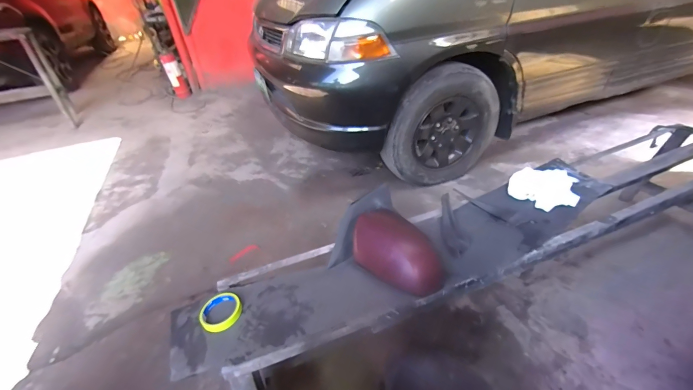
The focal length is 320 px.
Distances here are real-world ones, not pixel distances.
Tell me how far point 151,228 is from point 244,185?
1.712 feet

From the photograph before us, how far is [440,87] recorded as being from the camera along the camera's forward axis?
4.664 ft

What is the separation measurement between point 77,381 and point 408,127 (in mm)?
1472

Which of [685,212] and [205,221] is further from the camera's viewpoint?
[205,221]

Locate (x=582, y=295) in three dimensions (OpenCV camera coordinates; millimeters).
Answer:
(756, 322, 1016)

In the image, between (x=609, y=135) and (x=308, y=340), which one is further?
(x=609, y=135)

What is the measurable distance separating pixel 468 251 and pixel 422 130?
79.0 cm

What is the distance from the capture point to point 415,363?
0.498m

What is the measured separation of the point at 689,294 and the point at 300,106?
156.2 cm

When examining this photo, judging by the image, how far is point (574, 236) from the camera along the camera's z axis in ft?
2.618

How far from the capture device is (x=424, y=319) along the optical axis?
3.048ft

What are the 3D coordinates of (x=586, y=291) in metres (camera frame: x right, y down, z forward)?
(0.770, 0.310, 1.017)

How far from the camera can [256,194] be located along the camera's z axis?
1.824 metres

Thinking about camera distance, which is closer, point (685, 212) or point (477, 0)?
point (685, 212)

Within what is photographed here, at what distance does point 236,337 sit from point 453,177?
53.32 inches

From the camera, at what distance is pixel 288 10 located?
1.685 m

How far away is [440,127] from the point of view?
1543mm

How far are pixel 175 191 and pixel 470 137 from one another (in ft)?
5.511

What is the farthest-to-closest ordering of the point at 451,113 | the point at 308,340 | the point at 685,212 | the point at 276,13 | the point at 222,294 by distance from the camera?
the point at 276,13 → the point at 451,113 → the point at 685,212 → the point at 222,294 → the point at 308,340

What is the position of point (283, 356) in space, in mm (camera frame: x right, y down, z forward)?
(-131, 334, 655)

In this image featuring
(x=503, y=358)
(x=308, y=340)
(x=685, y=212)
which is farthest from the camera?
(x=685, y=212)

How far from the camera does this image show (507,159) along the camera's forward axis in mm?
1791

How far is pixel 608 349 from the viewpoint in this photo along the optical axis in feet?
2.857
